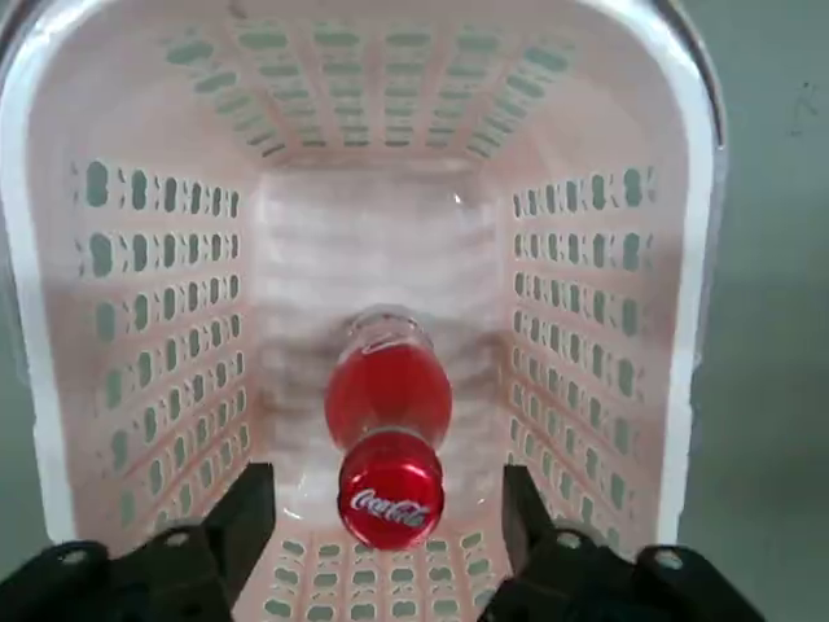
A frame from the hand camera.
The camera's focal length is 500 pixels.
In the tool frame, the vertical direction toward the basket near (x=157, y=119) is up.
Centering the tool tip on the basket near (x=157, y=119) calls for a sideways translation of 8.1 centimeters left.
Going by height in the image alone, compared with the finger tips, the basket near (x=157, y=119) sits higher.
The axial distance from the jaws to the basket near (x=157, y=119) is 2.8 centimeters.
